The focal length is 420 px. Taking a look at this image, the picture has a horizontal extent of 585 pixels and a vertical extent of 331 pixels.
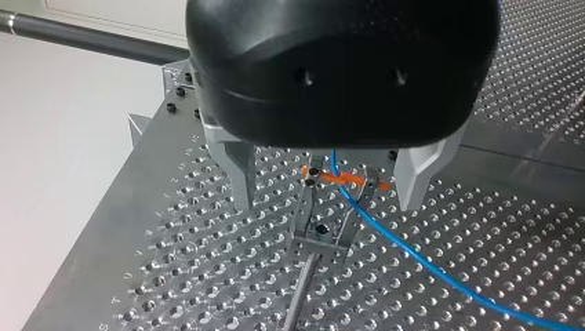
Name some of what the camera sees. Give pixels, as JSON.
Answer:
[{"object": "orange band", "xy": [338, 178]}, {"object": "cable", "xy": [388, 233]}]

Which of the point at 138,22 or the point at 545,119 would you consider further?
the point at 138,22

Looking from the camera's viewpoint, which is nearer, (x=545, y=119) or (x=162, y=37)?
(x=545, y=119)

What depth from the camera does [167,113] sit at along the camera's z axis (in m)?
0.443

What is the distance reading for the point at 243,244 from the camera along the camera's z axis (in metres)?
0.346

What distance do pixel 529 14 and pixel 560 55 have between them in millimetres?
147

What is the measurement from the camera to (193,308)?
0.995 ft

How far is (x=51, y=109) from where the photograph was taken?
58.31 inches

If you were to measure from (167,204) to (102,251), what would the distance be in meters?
0.064

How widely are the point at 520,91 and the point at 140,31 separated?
161.6cm

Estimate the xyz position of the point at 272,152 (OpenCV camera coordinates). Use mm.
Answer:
(-25, -27, 426)

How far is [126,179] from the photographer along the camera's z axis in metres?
0.373

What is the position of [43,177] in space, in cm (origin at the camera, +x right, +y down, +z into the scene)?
(-77.6, -0.4, 128.8)

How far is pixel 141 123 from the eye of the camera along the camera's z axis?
447 millimetres

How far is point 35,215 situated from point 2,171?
0.712 feet

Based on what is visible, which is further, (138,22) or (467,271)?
(138,22)

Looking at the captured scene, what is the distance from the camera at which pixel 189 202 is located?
0.369 m

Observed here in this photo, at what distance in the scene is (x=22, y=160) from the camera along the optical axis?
1318 millimetres
